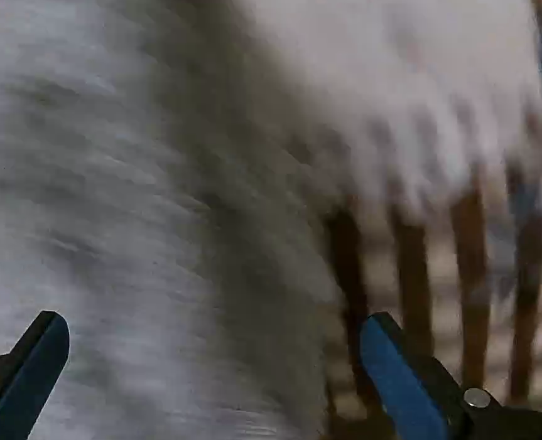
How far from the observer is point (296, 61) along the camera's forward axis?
130 millimetres

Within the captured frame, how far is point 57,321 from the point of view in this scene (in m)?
0.10

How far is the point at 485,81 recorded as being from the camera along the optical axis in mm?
115

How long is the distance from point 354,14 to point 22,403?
155 mm

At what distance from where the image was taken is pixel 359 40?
122mm

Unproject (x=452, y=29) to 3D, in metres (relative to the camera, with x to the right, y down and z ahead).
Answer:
(0.066, -0.065, 0.113)

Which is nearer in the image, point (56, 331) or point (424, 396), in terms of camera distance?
point (424, 396)

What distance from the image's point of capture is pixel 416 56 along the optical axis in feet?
0.39

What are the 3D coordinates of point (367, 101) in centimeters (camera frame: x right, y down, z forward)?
(3.5, -4.1, 12.9)

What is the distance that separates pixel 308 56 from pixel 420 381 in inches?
4.27

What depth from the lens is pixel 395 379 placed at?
9.1cm

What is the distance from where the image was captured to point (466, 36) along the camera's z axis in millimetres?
112

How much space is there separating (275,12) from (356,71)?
0.04 meters

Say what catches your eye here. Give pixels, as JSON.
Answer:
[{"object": "blanket", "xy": [499, 96]}]

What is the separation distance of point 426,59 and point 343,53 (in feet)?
0.10

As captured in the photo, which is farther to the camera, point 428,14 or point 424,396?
point 428,14

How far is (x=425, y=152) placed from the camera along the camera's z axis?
0.13 m
